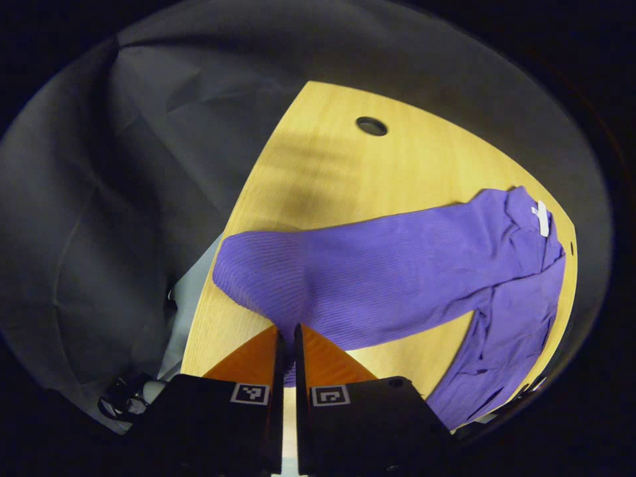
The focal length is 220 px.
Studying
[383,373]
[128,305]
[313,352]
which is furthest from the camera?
[128,305]

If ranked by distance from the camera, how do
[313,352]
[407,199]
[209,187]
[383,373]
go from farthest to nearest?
[209,187]
[407,199]
[383,373]
[313,352]

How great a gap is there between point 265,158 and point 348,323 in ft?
0.777

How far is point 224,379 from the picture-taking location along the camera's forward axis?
6.4 centimetres

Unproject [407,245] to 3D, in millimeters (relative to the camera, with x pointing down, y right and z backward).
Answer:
(8, 102, -227)

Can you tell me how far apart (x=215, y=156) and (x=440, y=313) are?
0.620 m

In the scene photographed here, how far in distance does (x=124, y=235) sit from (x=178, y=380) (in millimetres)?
540

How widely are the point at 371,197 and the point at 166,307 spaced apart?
27.81 inches

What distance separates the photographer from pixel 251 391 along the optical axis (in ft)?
0.184

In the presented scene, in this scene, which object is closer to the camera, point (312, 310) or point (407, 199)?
point (312, 310)

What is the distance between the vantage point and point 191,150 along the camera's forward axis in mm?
453

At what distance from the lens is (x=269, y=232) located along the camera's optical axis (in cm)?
19.6

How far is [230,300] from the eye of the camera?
18.8cm

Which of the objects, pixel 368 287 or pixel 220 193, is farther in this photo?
pixel 220 193

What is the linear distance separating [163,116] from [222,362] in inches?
23.99

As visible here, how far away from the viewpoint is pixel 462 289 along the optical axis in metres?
0.218

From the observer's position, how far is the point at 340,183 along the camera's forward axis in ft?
0.808

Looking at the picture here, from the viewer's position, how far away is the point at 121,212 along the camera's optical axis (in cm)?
36.0

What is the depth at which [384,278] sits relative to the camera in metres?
0.214

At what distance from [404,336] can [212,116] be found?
61.2 centimetres

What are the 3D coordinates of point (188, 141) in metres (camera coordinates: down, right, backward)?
(-0.300, -0.332, -0.430)

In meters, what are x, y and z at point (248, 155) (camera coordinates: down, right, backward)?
(-0.256, -0.181, -0.507)

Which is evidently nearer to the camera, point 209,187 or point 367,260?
point 367,260
